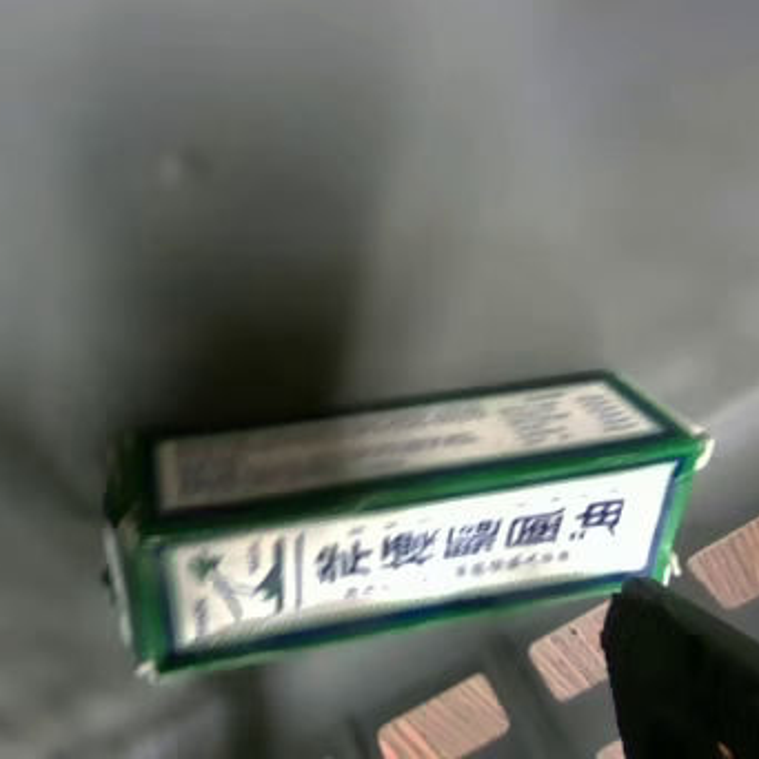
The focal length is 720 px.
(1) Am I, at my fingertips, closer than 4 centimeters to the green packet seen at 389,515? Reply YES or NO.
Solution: YES
